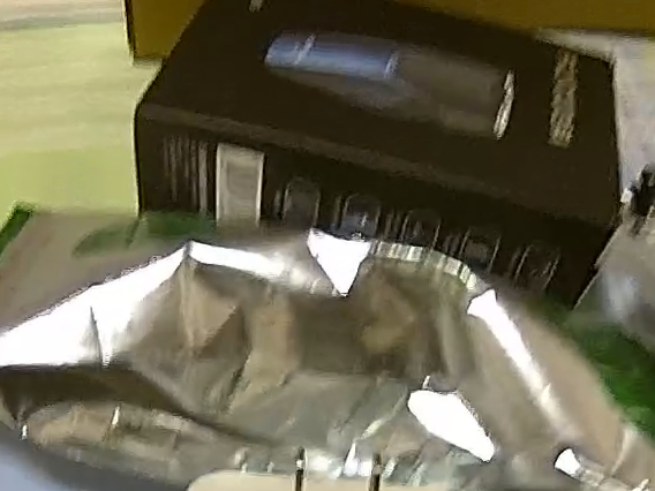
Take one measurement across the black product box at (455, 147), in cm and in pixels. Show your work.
True span: about 12.6 cm
Edges: (153, 78), (622, 186)
Apparent span = sqrt((622 - 153)^2 + (186 - 78)^2) = 481 px
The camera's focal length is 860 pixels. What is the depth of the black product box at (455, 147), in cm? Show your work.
Distance from the camera = focal length * true span / apparent span = 860 * 12.6 / 481 = 22.5 cm
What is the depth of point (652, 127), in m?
0.29
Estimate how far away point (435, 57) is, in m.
0.23
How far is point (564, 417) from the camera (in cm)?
17.8
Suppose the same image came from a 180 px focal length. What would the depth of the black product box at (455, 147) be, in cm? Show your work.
Distance from the camera = focal length * true span / apparent span = 180 * 12.6 / 481 = 4.7 cm
